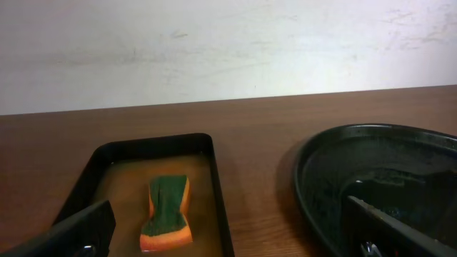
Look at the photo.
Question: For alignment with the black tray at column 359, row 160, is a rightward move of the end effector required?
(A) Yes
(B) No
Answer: (A)

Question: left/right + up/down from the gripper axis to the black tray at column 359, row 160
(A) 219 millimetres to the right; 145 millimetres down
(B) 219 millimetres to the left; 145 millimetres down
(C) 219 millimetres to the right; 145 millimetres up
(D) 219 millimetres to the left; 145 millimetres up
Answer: (A)

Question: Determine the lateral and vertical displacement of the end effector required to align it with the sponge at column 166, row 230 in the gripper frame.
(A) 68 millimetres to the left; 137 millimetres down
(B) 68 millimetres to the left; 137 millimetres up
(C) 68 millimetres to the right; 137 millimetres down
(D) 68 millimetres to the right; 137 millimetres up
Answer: (A)

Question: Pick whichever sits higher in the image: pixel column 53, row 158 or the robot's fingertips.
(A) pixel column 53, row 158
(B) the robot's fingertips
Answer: (A)

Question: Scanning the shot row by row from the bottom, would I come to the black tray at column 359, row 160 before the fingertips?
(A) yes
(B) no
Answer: (B)

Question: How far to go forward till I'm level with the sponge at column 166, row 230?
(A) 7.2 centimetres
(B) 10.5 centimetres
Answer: (B)

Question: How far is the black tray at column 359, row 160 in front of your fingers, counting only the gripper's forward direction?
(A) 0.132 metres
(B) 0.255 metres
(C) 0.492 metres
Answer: (B)

